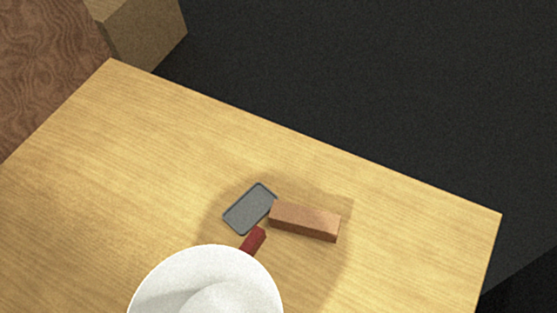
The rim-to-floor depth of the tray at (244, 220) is 8 mm.
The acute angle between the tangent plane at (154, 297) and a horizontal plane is 88 deg.
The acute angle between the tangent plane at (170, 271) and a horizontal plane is 89 deg.
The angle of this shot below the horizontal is 58 deg.
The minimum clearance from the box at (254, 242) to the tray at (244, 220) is 13 mm.
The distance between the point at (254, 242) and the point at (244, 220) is 74 mm.
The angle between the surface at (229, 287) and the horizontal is 0 deg.
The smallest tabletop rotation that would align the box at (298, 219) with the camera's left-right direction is 17 deg.
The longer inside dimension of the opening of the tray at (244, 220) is 102 mm.
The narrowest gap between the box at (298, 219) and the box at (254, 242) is 21 mm.
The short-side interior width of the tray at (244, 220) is 58 mm.
